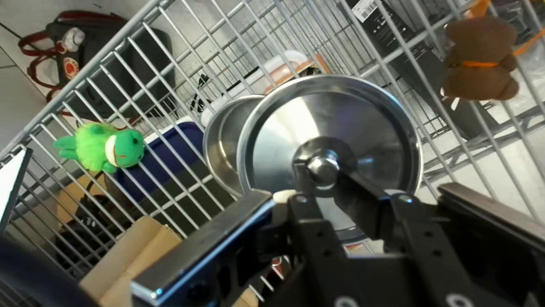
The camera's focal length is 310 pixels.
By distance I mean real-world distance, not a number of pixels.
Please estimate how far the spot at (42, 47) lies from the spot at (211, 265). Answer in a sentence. Measured in 3D, the distance from the spot at (42, 47) to the spot at (211, 265) is 114.9 centimeters.
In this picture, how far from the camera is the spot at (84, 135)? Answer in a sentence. Relative to the camera, the spot at (84, 135) sits at a depth of 28.9 centimeters.
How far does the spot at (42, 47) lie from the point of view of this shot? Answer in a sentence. From the lens, the spot at (42, 47) is about 94.6 centimeters away.
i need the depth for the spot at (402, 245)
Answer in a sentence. The distance from the camera to the spot at (402, 245) is 9.7 centimeters.
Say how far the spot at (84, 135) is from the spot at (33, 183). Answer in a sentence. The 3D distance between the spot at (84, 135) and the spot at (33, 183) comes to 13.2 centimeters.
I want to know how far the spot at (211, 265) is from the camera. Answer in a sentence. The range from the camera to the spot at (211, 265) is 9.1 centimeters.
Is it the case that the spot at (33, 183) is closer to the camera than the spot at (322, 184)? no
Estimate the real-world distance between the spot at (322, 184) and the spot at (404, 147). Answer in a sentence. Between the spot at (322, 184) and the spot at (404, 147), the distance is 5.5 centimeters.
